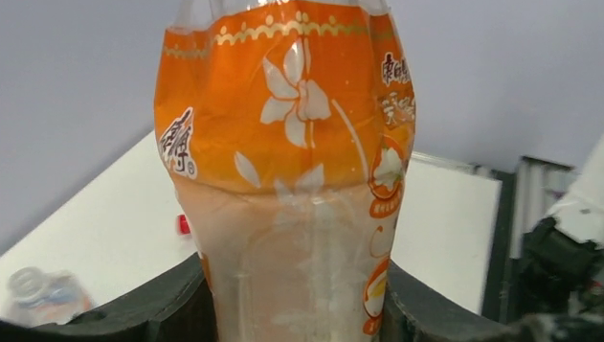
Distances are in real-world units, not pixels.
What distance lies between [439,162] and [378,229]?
0.79 m

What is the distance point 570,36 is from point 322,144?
2.403 feet

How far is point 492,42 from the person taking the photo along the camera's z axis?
68.9 cm

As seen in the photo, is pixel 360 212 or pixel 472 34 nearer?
pixel 360 212

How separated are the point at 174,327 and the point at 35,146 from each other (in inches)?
28.48

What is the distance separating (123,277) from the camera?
0.61m

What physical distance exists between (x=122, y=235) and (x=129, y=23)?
39.2cm

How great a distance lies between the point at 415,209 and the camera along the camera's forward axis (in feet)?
2.31

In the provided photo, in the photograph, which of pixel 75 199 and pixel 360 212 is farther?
pixel 75 199

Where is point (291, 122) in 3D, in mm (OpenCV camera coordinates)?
(-2, -8, 65)

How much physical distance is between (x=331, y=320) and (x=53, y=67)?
2.403 ft

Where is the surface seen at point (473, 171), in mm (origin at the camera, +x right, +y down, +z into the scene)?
(335, 0, 799)

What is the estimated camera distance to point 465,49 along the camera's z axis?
0.71 metres

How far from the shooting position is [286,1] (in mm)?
66

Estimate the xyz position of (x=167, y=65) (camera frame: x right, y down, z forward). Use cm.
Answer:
(-2.6, -2.0, 8.2)

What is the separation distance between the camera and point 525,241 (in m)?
0.52

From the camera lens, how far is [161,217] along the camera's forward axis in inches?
27.71

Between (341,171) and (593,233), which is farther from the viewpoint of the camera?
(593,233)

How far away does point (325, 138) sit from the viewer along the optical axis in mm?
66

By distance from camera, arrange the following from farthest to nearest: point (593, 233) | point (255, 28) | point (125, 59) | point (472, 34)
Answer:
point (125, 59), point (472, 34), point (593, 233), point (255, 28)

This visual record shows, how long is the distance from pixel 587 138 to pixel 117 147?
0.88m

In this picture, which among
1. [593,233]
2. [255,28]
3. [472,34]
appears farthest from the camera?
[472,34]

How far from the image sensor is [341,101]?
2.62 inches
